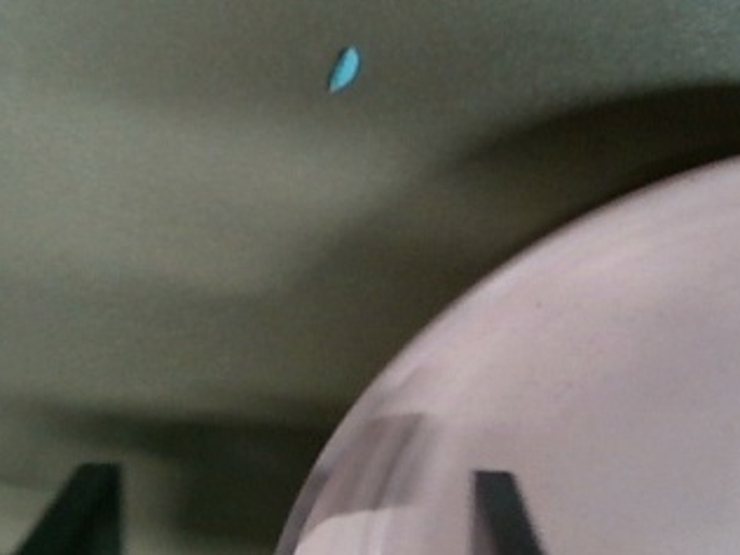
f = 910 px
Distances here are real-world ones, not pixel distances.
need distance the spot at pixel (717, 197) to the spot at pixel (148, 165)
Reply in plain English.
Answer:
Approximately 9.4 cm.
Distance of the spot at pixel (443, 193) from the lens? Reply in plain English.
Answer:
Looks like 15.5 cm.
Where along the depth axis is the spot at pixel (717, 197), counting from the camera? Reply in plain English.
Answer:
That's 14.8 cm.
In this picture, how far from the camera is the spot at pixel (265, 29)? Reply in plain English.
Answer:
It's about 14.3 cm away.
